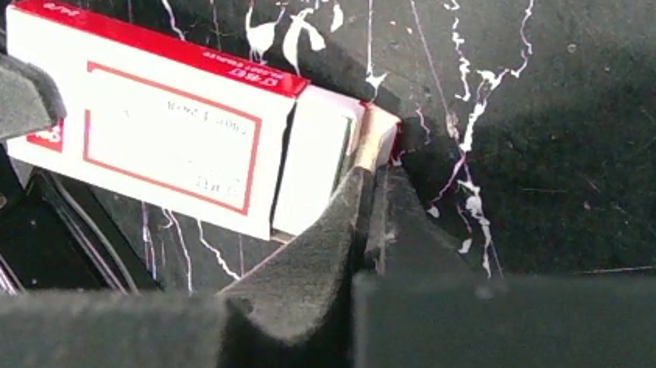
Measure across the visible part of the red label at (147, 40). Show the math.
Physical size ≈ 6.7 cm
Edge pixels: (22, 1), (303, 89)
Size in pixels = √((303 - 22)² + (89 - 1)²) = 294 px
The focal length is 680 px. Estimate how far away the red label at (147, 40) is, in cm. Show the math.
Depth = focal length × physical size / size in pixels = 680 × 6.7 / 294 = 15.5 cm
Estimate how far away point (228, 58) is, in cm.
15.0
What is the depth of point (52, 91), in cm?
15.3
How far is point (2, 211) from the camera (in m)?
0.208
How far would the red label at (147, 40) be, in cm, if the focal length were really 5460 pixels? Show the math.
Depth = focal length × physical size / size in pixels = 5460 × 6.7 / 294 = 124.4 cm
